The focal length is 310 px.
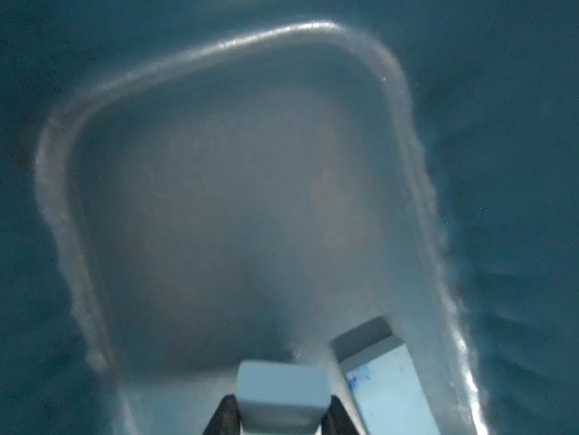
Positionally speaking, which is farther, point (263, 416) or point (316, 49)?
point (316, 49)

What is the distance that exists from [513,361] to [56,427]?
14.8 cm

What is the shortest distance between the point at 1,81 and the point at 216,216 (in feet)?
0.225

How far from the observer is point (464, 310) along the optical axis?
0.120 metres

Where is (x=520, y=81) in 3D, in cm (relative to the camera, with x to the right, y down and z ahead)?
(5.8, -3.2, 8.1)

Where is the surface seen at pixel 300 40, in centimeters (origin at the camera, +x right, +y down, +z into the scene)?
(0.4, -5.9, 11.5)

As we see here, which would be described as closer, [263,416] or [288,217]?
[263,416]

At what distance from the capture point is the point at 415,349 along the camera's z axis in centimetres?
12.1

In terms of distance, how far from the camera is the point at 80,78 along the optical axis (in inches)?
3.92

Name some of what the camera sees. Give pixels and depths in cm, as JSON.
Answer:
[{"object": "eraser", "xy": [281, 391], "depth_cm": 8.4}]

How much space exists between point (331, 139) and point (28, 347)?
0.377 ft

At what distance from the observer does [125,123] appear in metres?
0.109

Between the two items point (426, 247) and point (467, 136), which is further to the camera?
point (426, 247)

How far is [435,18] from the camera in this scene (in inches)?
3.77

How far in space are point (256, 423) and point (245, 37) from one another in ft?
0.383

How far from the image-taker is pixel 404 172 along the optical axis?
0.121 meters

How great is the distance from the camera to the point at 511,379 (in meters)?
0.110

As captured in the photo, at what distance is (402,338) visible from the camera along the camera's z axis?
12.1 centimetres
